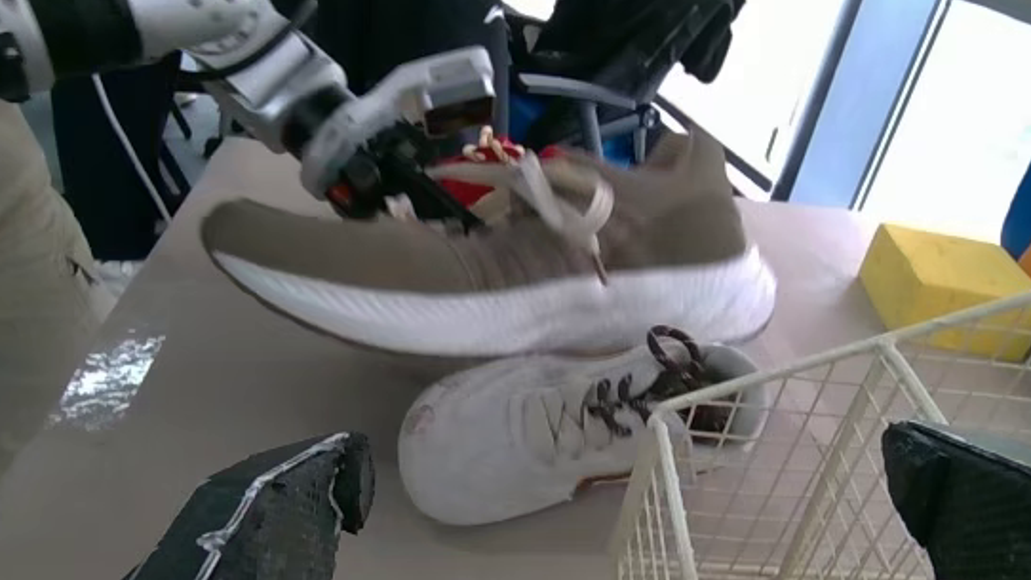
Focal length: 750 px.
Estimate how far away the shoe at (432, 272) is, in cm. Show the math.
True size ~ 25.0 cm
Opposite edges: (253, 295), (742, 233)
Size in the image = sqrt((742 - 253)**2 + (295 - 233)**2) = 493 px
Depth = focal length * true size / size in the image = 750 * 25.0 / 493 = 38.0 cm
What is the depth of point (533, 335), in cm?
36.7
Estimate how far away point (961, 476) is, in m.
0.086
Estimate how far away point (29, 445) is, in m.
0.341
